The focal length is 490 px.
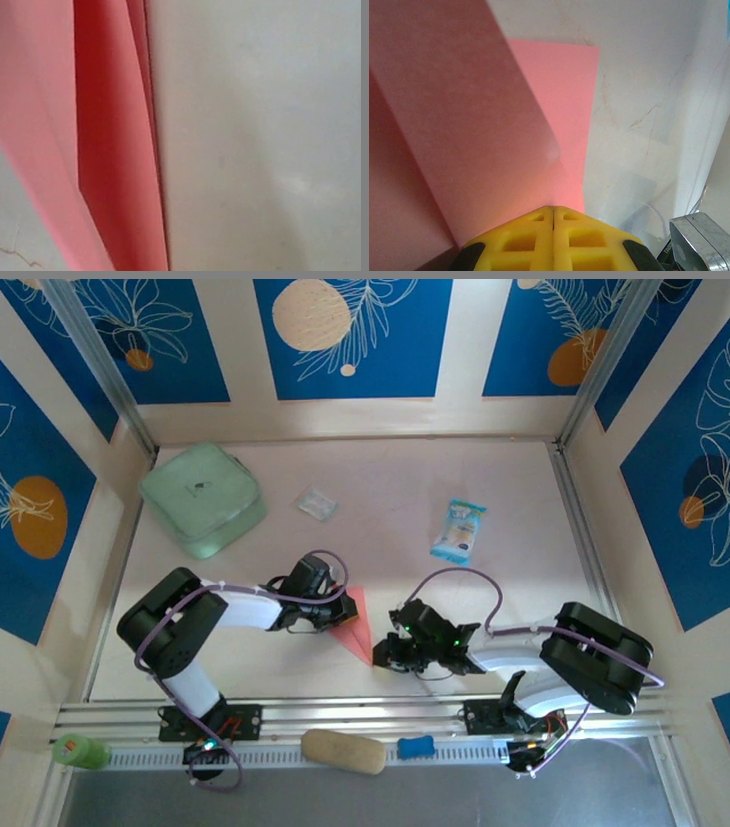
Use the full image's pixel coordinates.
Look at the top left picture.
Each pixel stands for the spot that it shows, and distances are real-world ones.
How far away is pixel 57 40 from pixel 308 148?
0.053 meters

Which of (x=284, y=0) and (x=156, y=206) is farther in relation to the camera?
(x=156, y=206)

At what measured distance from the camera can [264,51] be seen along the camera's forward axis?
0.063 m

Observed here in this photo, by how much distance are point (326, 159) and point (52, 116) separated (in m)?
0.059

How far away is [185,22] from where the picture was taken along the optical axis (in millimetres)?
71

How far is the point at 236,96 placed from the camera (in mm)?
67

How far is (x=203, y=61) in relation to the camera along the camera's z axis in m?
0.070

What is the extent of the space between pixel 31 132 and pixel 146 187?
3.8 centimetres

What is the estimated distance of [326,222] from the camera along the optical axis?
6.1cm

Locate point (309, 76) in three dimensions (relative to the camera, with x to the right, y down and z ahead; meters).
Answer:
(0.015, -0.007, 0.059)

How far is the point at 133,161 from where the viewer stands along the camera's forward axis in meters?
0.083

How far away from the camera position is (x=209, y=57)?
6.9cm

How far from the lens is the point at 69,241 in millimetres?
107

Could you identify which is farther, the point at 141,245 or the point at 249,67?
the point at 141,245

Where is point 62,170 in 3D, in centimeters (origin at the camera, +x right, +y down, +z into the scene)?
(-2.5, 0.7, 10.1)

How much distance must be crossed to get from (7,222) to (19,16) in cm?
5.7

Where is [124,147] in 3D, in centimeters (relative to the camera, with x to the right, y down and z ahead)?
(-1.0, 0.2, 8.4)

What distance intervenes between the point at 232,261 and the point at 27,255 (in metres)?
0.071

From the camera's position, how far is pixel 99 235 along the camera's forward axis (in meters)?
0.096
